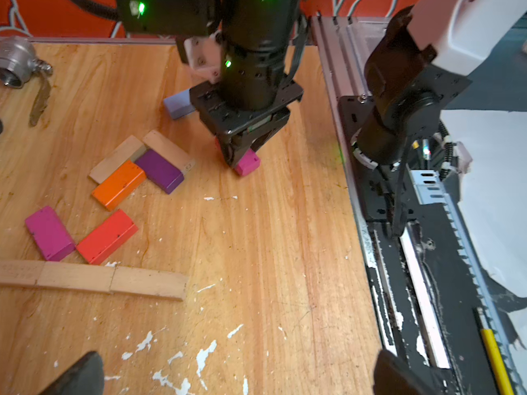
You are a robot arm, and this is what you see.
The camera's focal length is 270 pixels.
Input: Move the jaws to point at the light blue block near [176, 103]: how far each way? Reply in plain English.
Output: Go 3.6 in left and 1.5 in up.
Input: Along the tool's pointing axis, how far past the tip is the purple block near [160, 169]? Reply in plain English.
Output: 10.6 in more.
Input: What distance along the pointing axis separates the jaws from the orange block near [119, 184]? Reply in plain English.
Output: Approx. 9.9 in.
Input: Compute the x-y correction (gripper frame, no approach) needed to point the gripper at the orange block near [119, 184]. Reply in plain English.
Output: Move the gripper 5.8 in left and 1.5 in down.
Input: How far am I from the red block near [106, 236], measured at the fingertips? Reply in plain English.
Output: About 10.1 in straight-line.
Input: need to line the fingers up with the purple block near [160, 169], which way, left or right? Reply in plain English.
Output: The answer is left.
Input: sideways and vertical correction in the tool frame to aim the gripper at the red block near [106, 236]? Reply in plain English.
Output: The in-plane displacement from the gripper axis to the red block near [106, 236] amounts to 5.8 in left and 2.9 in down.
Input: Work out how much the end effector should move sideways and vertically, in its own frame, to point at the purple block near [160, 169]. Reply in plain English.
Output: Shift 3.9 in left and 1.0 in down.
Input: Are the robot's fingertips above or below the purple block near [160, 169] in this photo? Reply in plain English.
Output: The robot's fingertips appear below the purple block near [160, 169] in the photo.
